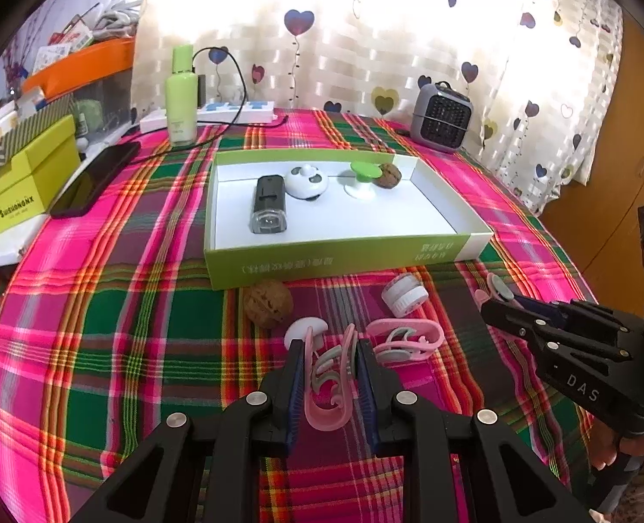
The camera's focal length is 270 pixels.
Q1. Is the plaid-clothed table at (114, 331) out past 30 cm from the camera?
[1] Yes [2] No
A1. [2] No

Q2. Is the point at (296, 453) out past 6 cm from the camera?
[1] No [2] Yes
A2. [2] Yes

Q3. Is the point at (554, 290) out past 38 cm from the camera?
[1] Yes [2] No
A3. [2] No

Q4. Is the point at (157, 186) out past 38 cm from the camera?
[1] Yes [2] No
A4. [2] No

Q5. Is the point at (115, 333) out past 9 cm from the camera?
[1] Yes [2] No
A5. [1] Yes

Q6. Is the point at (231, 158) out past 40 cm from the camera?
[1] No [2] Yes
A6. [1] No

